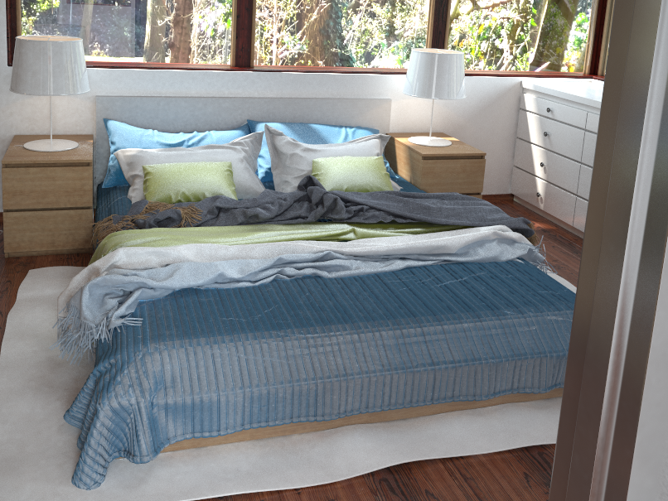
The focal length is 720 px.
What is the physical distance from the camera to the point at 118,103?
420cm

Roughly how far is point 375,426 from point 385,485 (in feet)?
0.89

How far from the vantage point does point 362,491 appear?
2299 mm

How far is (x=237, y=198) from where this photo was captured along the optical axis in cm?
378

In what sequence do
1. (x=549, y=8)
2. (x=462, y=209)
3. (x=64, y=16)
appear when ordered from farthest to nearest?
(x=549, y=8), (x=64, y=16), (x=462, y=209)

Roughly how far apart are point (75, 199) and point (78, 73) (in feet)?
2.16

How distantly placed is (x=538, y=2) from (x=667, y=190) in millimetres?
4906

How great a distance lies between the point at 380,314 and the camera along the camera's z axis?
8.91 ft

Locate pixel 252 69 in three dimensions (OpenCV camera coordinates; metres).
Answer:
(-0.51, -1.12, 4.42)

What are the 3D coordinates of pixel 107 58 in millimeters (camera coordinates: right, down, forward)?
(-1373, -1152, 4251)

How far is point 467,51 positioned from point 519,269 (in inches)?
89.8

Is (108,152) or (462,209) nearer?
(462,209)

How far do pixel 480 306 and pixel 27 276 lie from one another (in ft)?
7.00

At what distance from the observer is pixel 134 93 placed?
4.24 metres

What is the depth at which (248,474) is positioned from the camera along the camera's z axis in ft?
7.60

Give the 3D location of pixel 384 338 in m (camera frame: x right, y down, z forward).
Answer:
(0.18, 0.30, 2.60)

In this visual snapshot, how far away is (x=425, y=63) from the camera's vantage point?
428 centimetres

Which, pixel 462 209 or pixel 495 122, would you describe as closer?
pixel 462 209

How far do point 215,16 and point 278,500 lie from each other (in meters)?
3.07

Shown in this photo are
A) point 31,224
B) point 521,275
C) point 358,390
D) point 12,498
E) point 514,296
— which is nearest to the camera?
point 12,498

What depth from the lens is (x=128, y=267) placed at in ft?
9.23

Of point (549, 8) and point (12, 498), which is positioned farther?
point (549, 8)

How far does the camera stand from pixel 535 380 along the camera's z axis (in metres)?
2.72
